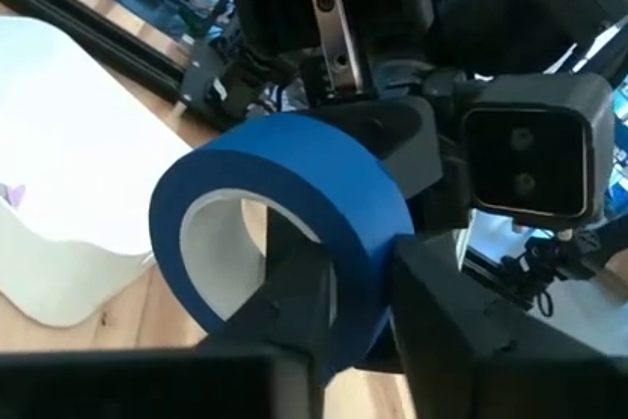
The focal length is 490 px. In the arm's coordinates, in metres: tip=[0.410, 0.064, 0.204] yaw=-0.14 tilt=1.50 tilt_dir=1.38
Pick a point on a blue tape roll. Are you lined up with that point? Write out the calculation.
Blue tape roll: at (285, 160)
Where the gripper would land if lowered straight down: (366, 255)
Gap right in the image ≈ -0.028 m
Gap up in the image ≈ 0.003 m
Image right, in the arm's axes = (cos(yaw), sin(yaw)) = (cos(-0.14), sin(-0.14)) = (0.990, -0.140)
Image up, in the arm's axes = (-sin(yaw), cos(yaw)) = (0.140, 0.990)
Move = gap right · image right + gap up · image up = -0.028 · (0.990, -0.140) + 0.003 · (0.140, 0.990) = (-0.027, 0.007) m
Goal = tip + move = (0.410, 0.064) + (-0.027, 0.007) = (0.383, 0.071) m
Distance to move = √((-0.027)² + 0.007²) = 0.028 m
Lined up (within 0.02 m)? 0.028 ≥ 0.02, so no
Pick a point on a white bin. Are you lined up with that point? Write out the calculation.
White bin: at (11, 119)
Where the gripper would land if lowered straight down: (366, 255)
Gap right in the image ≈ -0.167 m
Gap up in the image ≈ 0.268 m
Image right, in the arm's axes = (cos(yaw), sin(yaw)) = (cos(-0.14), sin(-0.14)) = (0.990, -0.140)
Image up, in the arm's axes = (-sin(yaw), cos(yaw)) = (0.140, 0.990)
Move = gap right · image right + gap up · image up = -0.167 · (0.990, -0.140) + 0.268 · (0.140, 0.990) = (-0.128, 0.289) m
Goal = tip + move = (0.410, 0.064) + (-0.128, 0.289) = (0.282, 0.353) m
Distance to move = √((-0.128)² + 0.289²) = 0.316 m
Lined up (within 0.02 m)? 0.316 ≥ 0.02, so no
